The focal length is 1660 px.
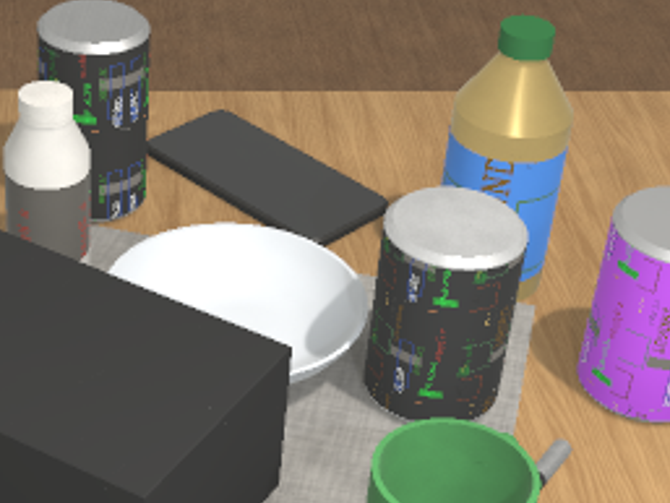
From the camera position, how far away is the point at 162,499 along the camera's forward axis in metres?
0.711

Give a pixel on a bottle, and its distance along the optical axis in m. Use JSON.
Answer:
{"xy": [514, 134], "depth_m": 0.925}

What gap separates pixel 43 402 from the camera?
737 millimetres

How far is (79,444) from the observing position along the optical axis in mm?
716

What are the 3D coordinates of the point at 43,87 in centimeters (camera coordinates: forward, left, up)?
(92.2, 16.2, 9.1)

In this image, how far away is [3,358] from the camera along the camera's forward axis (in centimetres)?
76.1

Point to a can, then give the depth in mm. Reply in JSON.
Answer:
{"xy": [666, 303], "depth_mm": 862}

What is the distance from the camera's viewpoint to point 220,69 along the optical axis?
8.383ft

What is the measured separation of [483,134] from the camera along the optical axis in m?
0.930

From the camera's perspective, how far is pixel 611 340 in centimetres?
89.1

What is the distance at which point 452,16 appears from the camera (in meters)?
2.771
